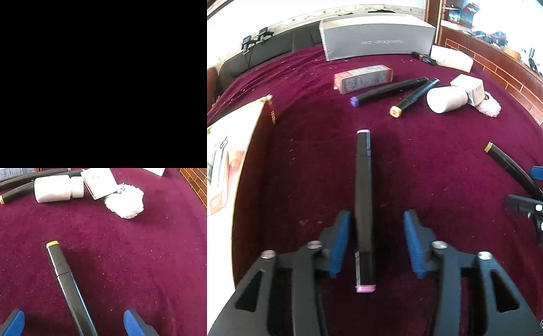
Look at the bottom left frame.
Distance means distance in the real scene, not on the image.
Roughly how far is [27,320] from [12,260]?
0.064 m

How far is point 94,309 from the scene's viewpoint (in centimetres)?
11.3

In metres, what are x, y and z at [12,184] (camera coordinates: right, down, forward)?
(-0.144, -0.123, 0.185)

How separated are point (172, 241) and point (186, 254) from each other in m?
0.027

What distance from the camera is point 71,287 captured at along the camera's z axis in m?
0.105

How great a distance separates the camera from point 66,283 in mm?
106

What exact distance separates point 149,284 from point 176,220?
12.8 cm

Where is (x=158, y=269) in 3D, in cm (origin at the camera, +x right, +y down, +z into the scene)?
(6.1, 1.6, 14.6)

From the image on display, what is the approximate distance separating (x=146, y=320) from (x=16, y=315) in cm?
11.1

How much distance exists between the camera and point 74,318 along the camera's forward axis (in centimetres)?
9.5

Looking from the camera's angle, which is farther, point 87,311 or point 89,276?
point 89,276

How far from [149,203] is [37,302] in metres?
0.206

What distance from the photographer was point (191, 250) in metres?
0.173

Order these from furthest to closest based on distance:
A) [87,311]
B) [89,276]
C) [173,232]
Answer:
[173,232]
[89,276]
[87,311]

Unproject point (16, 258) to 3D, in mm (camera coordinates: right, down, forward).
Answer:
(-87, 4, 124)

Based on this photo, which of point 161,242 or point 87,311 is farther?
point 161,242

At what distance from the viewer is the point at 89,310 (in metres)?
0.112

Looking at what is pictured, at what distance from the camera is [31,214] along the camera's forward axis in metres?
0.159

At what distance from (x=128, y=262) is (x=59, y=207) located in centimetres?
10.8

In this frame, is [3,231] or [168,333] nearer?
[168,333]

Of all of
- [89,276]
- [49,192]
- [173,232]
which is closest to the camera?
[89,276]

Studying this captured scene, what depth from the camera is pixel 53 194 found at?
0.160 meters

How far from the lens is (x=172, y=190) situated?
0.847 ft
